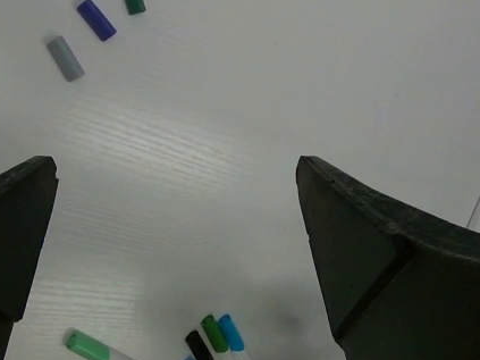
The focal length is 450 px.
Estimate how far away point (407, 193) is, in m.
0.499
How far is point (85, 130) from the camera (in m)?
0.310
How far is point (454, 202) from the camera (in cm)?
54.7
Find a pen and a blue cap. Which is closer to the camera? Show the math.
Pen: pixel (80, 342), depth ≈ 30.3 cm
Blue cap: pixel (230, 333), depth ≈ 36.8 cm
Compare the depths: 30.3 < 36.8
Closer to the camera: pen
